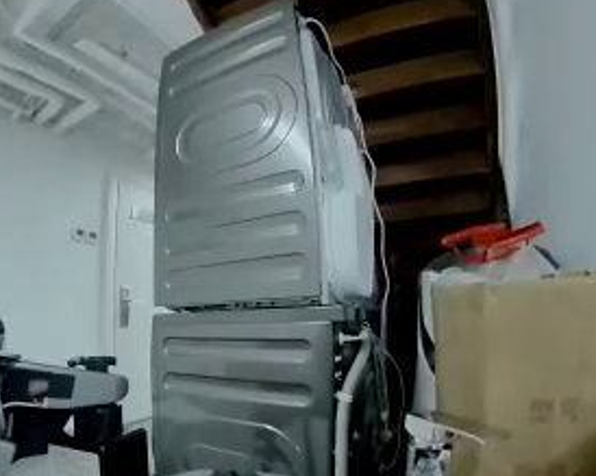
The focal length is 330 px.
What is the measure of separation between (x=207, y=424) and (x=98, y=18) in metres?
2.208

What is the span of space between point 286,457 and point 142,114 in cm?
244.6

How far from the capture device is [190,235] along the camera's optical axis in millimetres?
825

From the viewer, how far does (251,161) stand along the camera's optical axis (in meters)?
0.803

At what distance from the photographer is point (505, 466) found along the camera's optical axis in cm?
28.3

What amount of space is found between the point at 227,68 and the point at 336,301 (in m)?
0.700

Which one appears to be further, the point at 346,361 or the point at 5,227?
the point at 5,227

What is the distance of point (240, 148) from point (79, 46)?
1496 millimetres

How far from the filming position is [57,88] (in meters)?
1.661

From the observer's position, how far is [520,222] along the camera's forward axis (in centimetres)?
196.0

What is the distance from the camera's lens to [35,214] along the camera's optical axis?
1787 mm

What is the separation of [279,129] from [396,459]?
4.049 feet

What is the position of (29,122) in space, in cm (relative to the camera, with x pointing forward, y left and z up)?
(182.8, 179.8, 90.4)

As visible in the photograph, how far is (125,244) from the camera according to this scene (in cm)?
246.8

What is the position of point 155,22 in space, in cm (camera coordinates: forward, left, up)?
(156.7, 69.9, 119.2)

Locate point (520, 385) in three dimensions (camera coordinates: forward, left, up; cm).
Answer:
(29.3, -23.4, -13.8)

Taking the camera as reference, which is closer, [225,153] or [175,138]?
[225,153]

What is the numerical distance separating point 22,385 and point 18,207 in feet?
7.253

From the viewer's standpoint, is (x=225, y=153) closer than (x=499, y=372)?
No

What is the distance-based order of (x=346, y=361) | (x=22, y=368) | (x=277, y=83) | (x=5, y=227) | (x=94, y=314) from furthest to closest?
(x=94, y=314)
(x=5, y=227)
(x=277, y=83)
(x=346, y=361)
(x=22, y=368)

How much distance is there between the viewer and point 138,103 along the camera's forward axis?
80.41 inches

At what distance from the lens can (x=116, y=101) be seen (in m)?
2.043

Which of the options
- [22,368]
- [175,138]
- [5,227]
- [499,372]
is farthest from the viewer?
[5,227]
